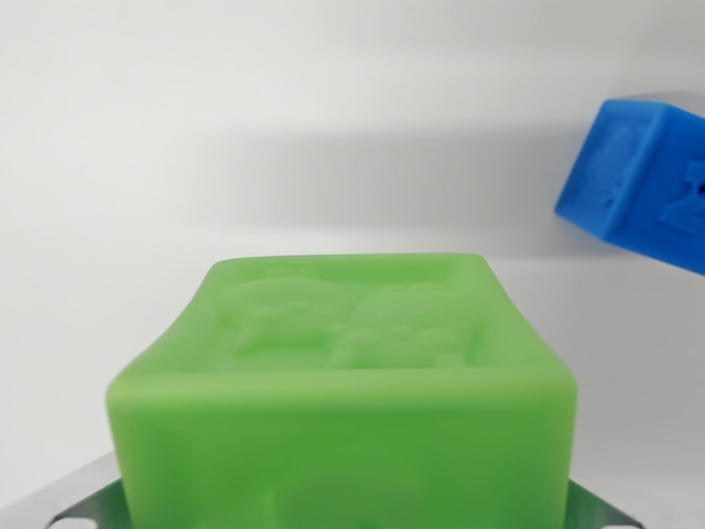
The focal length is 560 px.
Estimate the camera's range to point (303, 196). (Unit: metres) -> 0.262 m
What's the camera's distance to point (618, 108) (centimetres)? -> 23.5 cm
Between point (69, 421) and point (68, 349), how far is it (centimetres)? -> 4.2 cm
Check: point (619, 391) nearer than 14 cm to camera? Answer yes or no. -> No
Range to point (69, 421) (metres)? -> 0.297 m
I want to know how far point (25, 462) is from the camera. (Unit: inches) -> 12.0 in
